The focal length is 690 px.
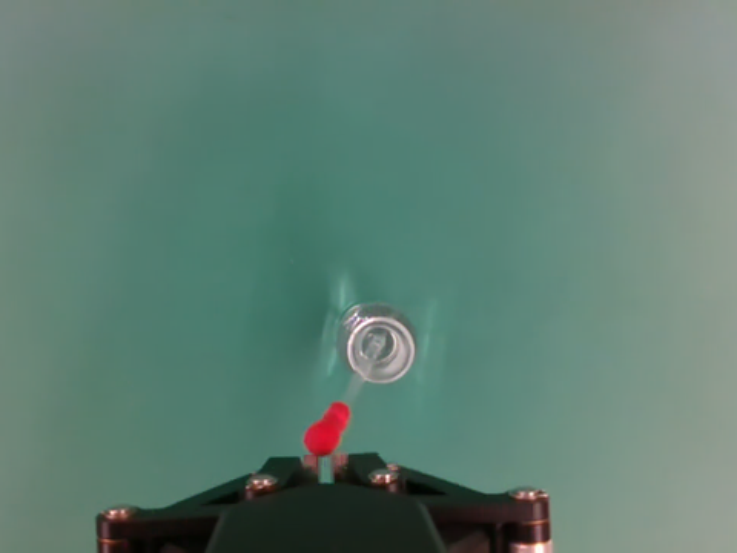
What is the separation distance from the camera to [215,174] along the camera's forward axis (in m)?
0.445

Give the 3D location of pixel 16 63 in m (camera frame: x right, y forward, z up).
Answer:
(-0.225, 0.436, 0.136)

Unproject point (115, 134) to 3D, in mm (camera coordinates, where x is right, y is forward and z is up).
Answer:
(-163, 441, 91)

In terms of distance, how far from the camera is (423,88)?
452 millimetres

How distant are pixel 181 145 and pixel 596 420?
0.324 m

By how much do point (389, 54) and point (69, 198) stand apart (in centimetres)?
22.6

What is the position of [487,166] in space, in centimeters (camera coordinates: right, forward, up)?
(7.7, 45.5, 7.1)

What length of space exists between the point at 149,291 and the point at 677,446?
0.360 metres

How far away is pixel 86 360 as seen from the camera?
0.442m

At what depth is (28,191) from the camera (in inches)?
17.23

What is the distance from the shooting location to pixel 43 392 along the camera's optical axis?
44.0cm

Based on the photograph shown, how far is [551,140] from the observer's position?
45.8 centimetres

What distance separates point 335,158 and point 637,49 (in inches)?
8.11

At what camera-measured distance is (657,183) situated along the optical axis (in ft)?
1.516

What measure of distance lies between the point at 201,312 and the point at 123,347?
0.056 metres

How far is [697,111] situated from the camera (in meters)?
0.463

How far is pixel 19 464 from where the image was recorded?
44.0 centimetres

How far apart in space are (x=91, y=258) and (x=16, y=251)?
4.8cm
